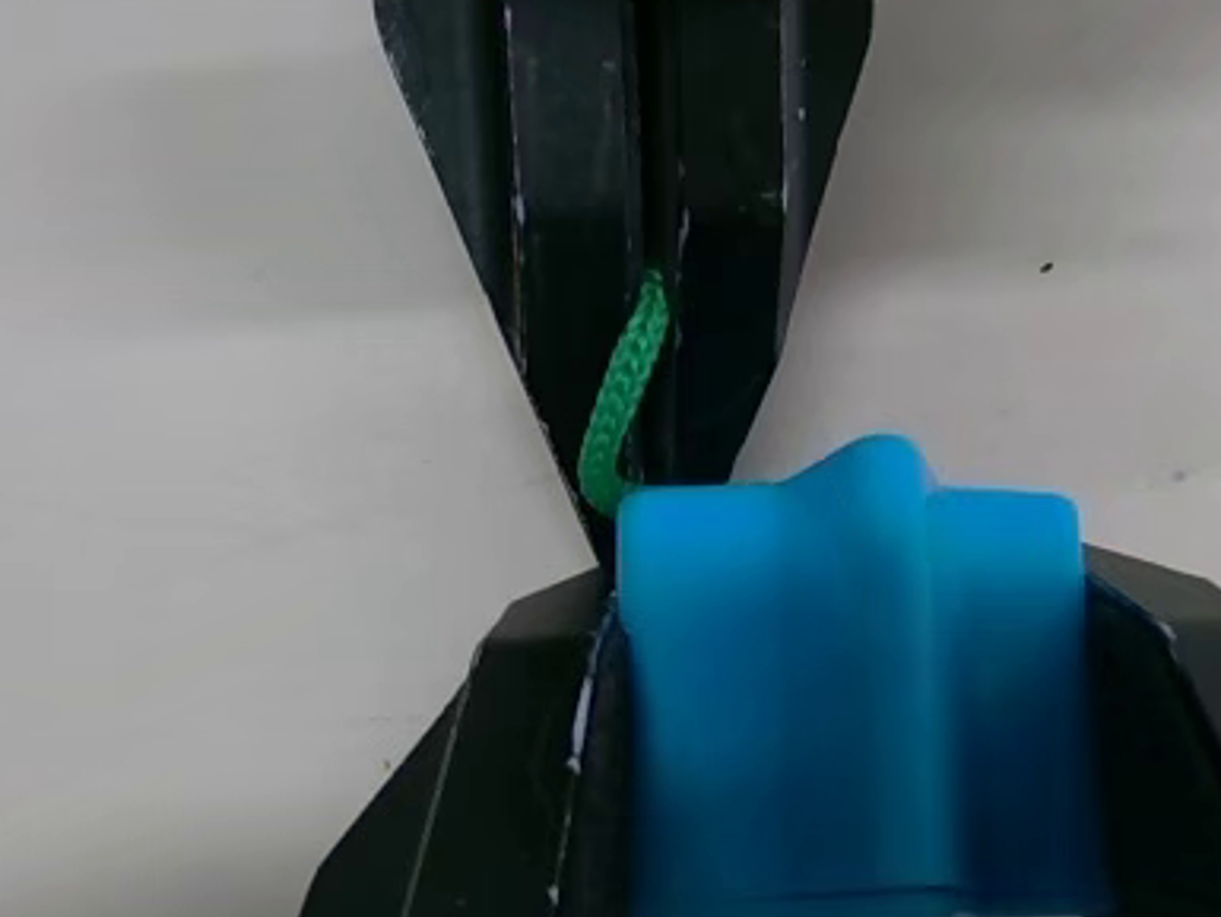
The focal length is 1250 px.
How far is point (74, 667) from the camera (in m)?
0.098
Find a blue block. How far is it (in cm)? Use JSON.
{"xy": [857, 683], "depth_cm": 7.6}
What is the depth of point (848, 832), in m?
0.074
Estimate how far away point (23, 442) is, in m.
0.103
